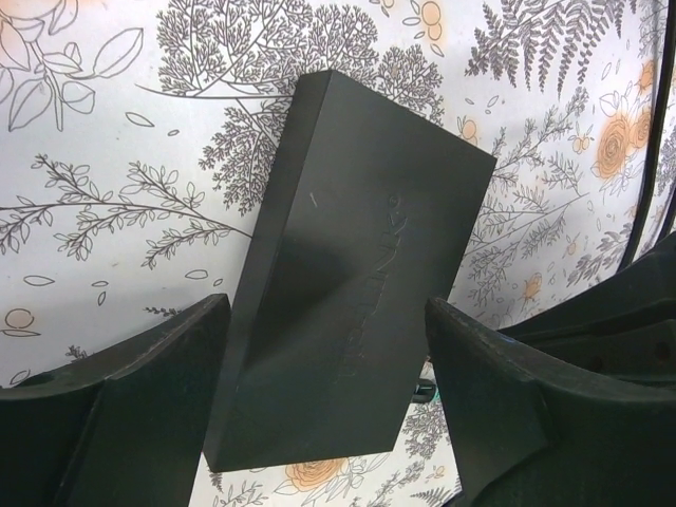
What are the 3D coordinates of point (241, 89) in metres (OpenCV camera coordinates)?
(-0.032, -0.062, 0.152)

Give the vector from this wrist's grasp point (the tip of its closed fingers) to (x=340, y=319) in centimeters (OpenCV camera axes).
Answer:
(0.6, 0.8, 2.3)

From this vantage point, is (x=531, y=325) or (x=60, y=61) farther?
(x=531, y=325)

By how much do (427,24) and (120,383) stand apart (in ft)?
0.616

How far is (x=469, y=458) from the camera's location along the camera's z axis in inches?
4.07

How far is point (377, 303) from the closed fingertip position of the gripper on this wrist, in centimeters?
3.9

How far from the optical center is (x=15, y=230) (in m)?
0.128

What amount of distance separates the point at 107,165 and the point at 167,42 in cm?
4.5

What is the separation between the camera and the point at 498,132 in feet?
0.749

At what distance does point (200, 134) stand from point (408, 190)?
0.277 feet

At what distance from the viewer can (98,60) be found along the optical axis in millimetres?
127

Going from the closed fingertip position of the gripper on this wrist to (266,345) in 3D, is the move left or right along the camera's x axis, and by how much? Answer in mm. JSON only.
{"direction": "left", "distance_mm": 23}

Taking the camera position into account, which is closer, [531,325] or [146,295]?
[146,295]

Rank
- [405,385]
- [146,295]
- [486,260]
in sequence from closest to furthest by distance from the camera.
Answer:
1. [146,295]
2. [405,385]
3. [486,260]

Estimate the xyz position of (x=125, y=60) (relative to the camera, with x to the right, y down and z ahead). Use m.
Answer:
(-0.065, -0.063, 0.131)

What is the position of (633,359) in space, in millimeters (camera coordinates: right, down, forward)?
(128, 43, 173)

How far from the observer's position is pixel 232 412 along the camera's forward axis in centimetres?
15.9

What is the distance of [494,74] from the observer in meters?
0.215

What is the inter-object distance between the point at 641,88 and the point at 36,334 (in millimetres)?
386

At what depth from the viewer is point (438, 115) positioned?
8.00 inches

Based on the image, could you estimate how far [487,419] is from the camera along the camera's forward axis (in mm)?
92

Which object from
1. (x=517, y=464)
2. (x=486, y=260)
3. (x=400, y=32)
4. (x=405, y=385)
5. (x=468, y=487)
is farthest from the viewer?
(x=486, y=260)

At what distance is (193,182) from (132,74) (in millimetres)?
39

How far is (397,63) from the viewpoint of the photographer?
0.183 m

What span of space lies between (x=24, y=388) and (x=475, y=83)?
0.718 feet

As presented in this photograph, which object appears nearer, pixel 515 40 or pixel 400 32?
pixel 400 32

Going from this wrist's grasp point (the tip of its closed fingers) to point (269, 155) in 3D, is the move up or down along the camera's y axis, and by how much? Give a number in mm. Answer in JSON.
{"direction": "up", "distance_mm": 58}
